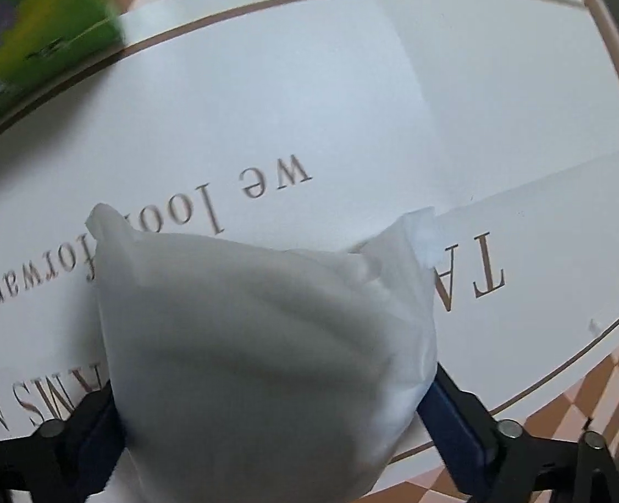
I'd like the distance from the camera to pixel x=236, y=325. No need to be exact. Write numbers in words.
nine centimetres
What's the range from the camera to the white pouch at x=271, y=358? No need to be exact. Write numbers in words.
nine centimetres
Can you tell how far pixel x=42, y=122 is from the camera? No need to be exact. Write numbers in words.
ten centimetres
